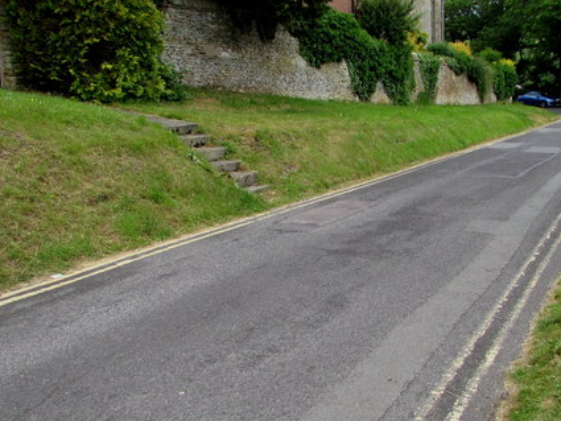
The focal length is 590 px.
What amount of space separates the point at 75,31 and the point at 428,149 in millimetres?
11069

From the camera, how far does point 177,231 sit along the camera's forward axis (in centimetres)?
972

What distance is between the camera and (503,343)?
5403 millimetres

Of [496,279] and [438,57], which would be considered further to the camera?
[438,57]

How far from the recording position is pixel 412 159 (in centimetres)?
1801

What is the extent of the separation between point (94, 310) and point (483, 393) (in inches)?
157

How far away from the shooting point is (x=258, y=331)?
5691 millimetres

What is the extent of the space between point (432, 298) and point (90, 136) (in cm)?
725

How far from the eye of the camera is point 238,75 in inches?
901

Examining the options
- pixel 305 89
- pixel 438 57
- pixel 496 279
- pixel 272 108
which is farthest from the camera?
pixel 438 57

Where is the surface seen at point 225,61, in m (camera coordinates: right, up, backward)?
(-2.04, 5.60, -22.35)

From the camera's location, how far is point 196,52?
21376mm

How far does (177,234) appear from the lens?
9641mm

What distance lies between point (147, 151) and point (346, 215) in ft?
13.1

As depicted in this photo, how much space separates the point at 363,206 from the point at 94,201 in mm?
4936

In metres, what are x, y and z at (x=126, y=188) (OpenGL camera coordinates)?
(-2.57, 0.38, -10.20)

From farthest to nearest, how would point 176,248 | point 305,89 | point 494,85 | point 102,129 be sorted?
point 494,85, point 305,89, point 102,129, point 176,248

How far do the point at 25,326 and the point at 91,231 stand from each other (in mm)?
3022

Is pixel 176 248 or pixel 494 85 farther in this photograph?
pixel 494 85

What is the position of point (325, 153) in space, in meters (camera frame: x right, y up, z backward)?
(1.18, 1.47, -15.24)

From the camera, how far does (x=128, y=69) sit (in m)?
16.1

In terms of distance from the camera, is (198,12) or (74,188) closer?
(74,188)

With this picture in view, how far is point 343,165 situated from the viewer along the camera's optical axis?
15.1m
